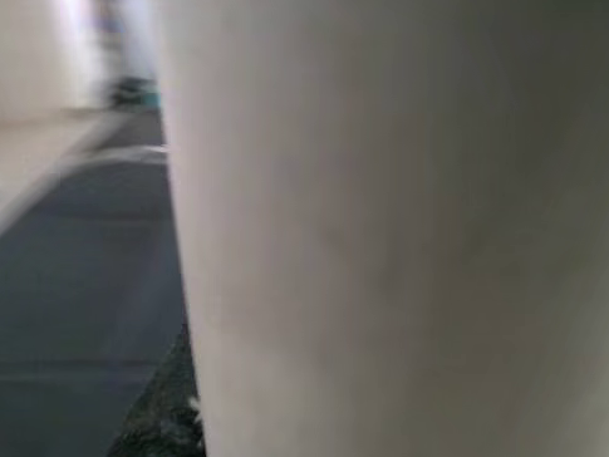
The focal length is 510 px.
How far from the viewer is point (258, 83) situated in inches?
1.46

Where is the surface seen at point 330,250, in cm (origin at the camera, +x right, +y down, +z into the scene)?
(0.2, 0.2, 4.0)

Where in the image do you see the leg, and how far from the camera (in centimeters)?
(401,266), 3.9 centimeters

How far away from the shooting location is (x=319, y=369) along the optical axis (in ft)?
0.144

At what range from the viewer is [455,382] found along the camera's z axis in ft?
0.136

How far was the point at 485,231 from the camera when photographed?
0.037 meters

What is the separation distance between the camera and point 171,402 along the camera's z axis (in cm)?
6.2

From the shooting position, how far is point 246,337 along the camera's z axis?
4.6cm

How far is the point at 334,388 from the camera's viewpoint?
0.145 ft

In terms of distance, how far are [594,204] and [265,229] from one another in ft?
0.079

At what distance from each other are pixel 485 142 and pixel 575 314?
15 millimetres

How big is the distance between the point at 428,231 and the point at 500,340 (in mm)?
11

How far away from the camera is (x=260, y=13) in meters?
0.035

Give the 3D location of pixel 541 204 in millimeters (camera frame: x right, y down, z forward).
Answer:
(17, -2, 36)
